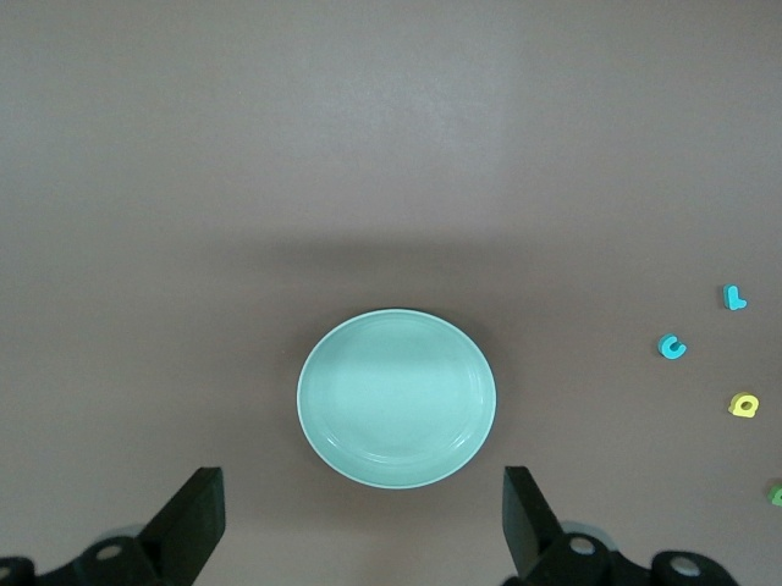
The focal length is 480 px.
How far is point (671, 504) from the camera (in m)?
0.533
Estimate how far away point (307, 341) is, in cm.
48.3
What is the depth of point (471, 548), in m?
0.549
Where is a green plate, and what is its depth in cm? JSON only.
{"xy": [397, 396], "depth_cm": 49.4}
